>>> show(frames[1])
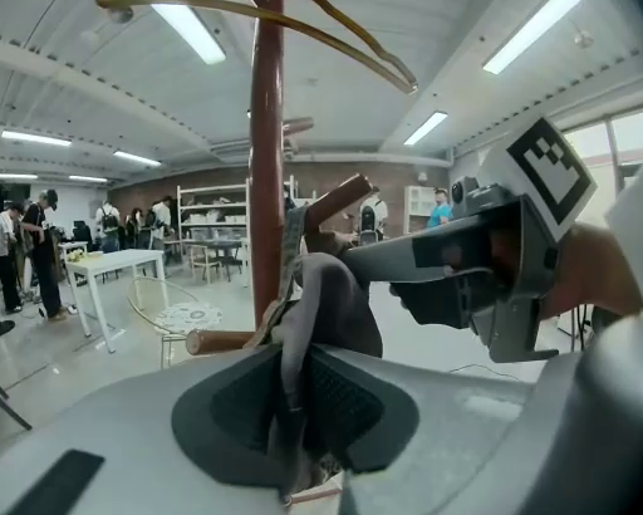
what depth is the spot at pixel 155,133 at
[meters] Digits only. 2.3
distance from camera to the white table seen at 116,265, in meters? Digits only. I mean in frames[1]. 1.0
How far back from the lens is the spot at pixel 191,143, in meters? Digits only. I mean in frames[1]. 3.0
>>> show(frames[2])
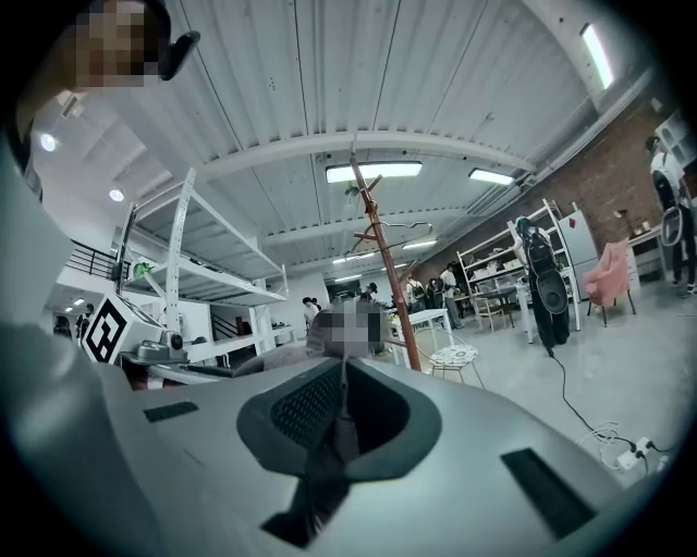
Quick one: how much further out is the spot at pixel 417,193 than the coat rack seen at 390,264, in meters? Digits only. 2.3
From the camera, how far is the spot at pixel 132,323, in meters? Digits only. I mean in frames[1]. 1.4
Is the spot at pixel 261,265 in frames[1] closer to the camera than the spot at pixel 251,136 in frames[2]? Yes
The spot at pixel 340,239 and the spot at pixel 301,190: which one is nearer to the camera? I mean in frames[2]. spot at pixel 301,190
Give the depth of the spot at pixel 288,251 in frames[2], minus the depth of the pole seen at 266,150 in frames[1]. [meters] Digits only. 3.9
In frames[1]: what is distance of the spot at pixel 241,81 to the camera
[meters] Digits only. 1.7
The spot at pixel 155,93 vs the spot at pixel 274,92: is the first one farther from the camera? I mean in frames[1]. Yes
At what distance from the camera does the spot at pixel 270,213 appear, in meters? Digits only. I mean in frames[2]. 2.6
